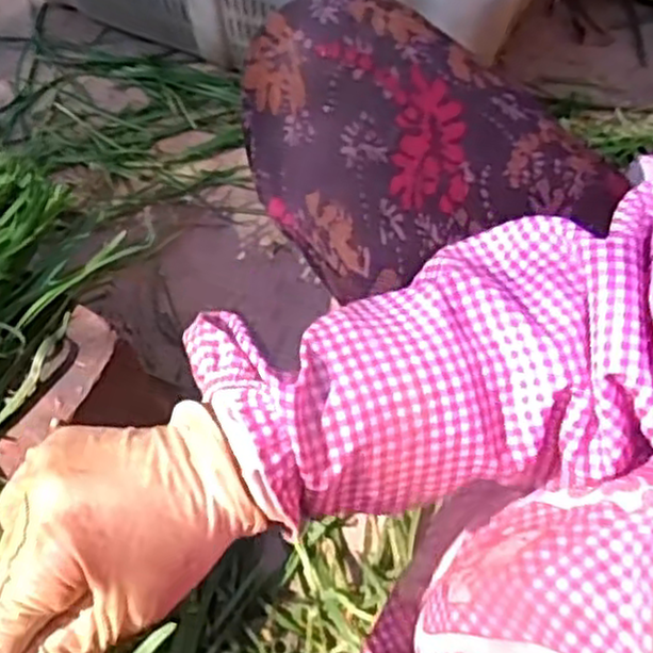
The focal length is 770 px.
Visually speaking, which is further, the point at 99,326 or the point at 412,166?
the point at 99,326

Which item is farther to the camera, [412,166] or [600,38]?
[600,38]

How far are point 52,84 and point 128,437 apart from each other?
0.686 meters

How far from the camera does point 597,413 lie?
0.365 metres

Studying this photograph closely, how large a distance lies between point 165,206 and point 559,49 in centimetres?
48.3

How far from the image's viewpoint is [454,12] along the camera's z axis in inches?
27.44

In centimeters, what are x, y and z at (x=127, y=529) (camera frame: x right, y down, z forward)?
(-7.5, 7.3, 29.0)

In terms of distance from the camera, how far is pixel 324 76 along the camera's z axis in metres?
0.404

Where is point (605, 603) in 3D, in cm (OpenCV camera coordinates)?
(9.8, 9.8, 33.2)

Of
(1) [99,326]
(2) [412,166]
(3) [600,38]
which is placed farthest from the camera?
(3) [600,38]

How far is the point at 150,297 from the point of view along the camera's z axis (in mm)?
780

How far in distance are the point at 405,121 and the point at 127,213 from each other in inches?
18.78

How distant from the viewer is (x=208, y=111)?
861 mm

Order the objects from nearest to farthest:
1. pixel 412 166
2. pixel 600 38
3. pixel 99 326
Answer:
pixel 412 166
pixel 99 326
pixel 600 38

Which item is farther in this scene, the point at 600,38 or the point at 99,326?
the point at 600,38

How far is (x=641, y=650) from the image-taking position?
12.61 inches

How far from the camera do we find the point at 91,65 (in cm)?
87.9

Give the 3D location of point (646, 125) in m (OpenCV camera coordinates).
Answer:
(0.323, -0.216, 0.855)

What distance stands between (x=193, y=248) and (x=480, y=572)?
0.510 meters

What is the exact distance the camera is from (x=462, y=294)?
370mm

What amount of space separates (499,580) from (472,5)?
1.677 feet

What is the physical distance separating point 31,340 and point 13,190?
12.8 centimetres

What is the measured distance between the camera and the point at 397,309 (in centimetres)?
37.0
